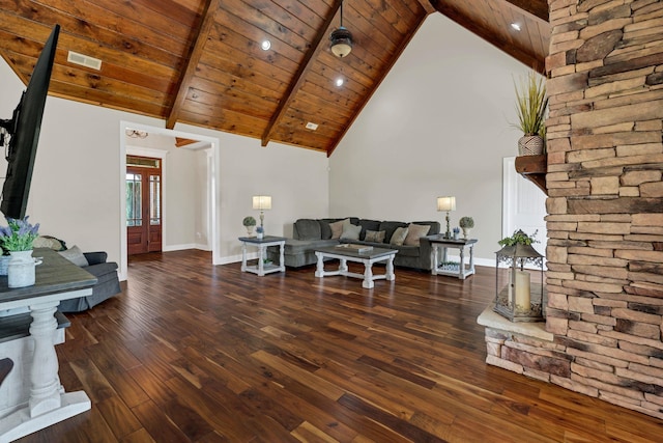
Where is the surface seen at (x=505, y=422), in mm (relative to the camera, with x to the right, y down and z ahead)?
(931, 1078, 1697)

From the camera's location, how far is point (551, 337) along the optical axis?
2.06 m

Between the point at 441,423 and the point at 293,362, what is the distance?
43.1 inches

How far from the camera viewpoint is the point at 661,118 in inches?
68.5

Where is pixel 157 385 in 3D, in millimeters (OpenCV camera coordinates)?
(-1122, 1059, 2047)

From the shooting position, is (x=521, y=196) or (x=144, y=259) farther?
(x=144, y=259)

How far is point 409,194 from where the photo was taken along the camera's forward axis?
6.91 m

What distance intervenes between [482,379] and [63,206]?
17.8ft

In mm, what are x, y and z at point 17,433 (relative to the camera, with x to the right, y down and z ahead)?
(-1576, 1060, 1587)

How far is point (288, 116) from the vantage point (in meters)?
6.58

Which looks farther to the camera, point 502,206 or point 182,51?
point 502,206

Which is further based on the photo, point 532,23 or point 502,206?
point 502,206

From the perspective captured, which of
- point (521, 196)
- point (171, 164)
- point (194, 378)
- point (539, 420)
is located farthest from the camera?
point (171, 164)

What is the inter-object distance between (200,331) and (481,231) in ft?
17.0

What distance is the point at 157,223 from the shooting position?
312 inches

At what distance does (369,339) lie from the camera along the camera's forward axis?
274 centimetres

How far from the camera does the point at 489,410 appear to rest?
1.80 meters

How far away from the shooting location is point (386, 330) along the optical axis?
2943 millimetres

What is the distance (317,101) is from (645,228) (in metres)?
5.85

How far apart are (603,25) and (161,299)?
4.77 metres

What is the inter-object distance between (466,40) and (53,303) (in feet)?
22.9

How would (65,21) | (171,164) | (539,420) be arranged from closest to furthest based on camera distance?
(539,420), (65,21), (171,164)

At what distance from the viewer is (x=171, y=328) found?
9.83ft
